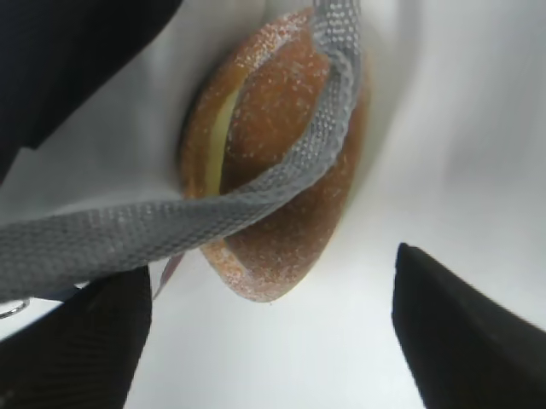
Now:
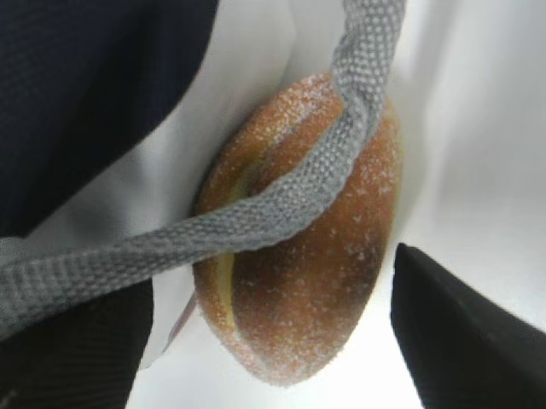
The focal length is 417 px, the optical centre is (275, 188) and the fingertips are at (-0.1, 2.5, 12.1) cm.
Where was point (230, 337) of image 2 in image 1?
[219, 254]
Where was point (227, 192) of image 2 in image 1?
[214, 114]
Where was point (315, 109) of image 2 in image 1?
[290, 37]
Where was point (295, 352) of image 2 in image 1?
[279, 254]
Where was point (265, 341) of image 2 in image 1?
[252, 246]
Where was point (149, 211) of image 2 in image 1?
[150, 126]
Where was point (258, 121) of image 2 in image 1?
[238, 52]
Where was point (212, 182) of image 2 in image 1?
[199, 106]
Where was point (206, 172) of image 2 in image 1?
[193, 97]
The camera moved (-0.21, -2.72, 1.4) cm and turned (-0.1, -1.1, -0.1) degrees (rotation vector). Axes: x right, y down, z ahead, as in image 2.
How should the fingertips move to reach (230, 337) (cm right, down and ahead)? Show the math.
Match in image 1: (219, 254)
Lens distortion: small
With the camera's turn undone = (219, 254) rotated by (0.1, 1.1, 0.1) degrees = (227, 253)
Shift in y = 253 - 337 = -84 px
Pixels from centre = 253 - 188 = 65 px
Depth = (focal length · move down - pixels from centre · move ahead) / shift = (417 · (-2.72) - 65 · 1.4) / (-84) = (-1134.24 - 91) / (-84) = -1225.24 / (-84) = 14.6 cm
Right of the camera = (x - centre x) · depth / focal length = (230 - 275) · 14.6 / 417 = -1.6 cm
Down from the camera = (y - centre y) · depth / focal length = (337 - 188) · 14.6 / 417 = 5.2 cm
Offset = (right, down, depth) - fingertips = (-1.6, 5.2, 14.6) - (-0.1, 2.5, 12.1) = (-1.5, 2.7, 2.5) cm
Is that point where the fingertips would close? no
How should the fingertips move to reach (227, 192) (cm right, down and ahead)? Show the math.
Match in image 1: (214, 114)
Lens distortion: small
With the camera's turn undone = (214, 114) rotated by (0.1, 1.1, 0.1) degrees = (222, 113)
Shift in y = 113 - 192 = -79 px
Pixels from centre = 113 - 188 = -75 px
Depth = (focal length · move down - pixels from centre · move ahead) / shift = (417 · (-2.72) - (-75) · 1.4) / (-79) = (-1134.24 - (-105)) / (-79) = -1029.24 / (-79) = 13.0 cm
Right of the camera = (x - centre x) · depth / focal length = (227 - 275) · 13.0 / 417 = -1.5 cm
Down from the camera = (y - centre y) · depth / focal length = (192 - 188) · 13.0 / 417 = 0.1 cm
Offset = (right, down, depth) - fingertips = (-1.5, 0.1, 13.0) - (-0.1, 2.5, 12.1) = (-1.4, -2.4, 0.9) cm
Is that point where the fingertips would close? no
